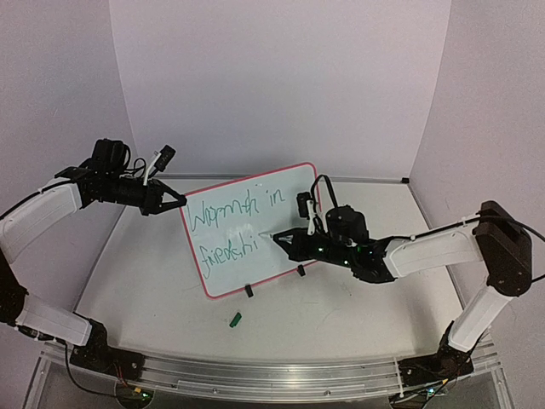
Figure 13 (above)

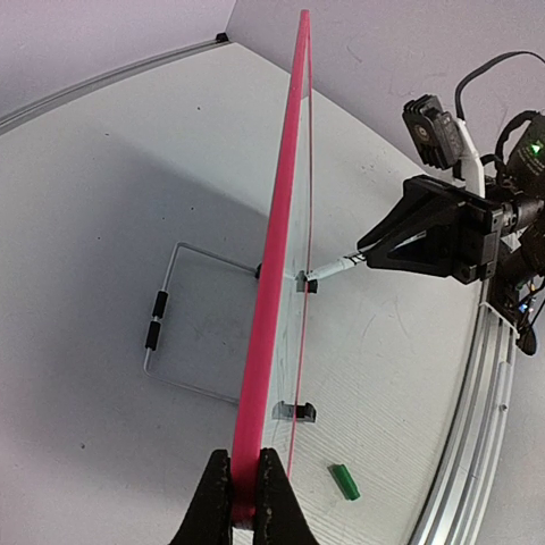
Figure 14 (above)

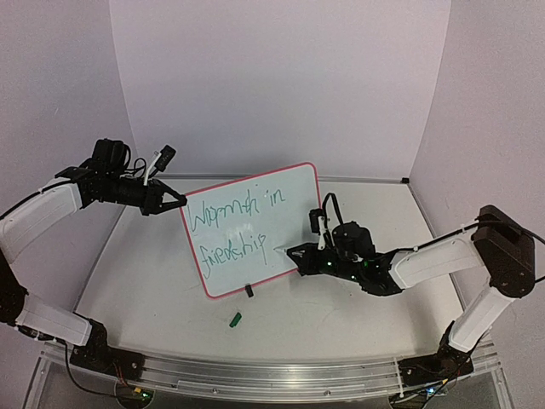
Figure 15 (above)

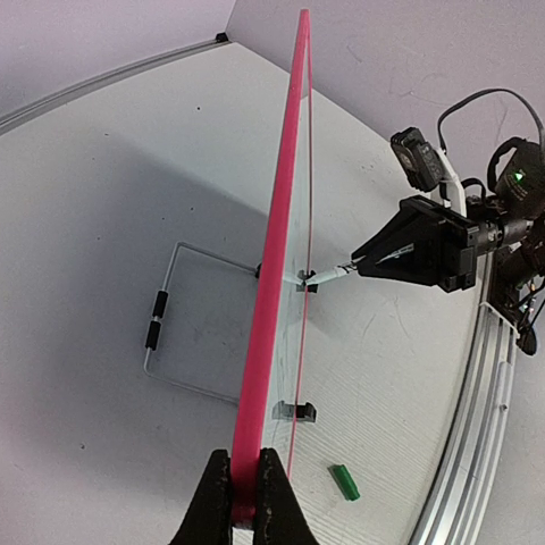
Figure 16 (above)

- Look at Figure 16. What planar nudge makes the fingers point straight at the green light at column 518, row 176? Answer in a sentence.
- Lining up the fingers on the green light at column 518, row 176 means moving them 24 cm right and 4 cm up.
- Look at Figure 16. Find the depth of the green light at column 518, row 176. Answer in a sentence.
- The camera depth at the green light at column 518, row 176 is 28 cm.
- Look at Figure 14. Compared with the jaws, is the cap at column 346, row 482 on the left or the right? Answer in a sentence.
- With respect to the fingers, the cap at column 346, row 482 is located on the right.
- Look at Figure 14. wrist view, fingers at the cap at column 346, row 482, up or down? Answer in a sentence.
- Per the wrist feed, pointing the jaws at the cap at column 346, row 482 needs a move down.
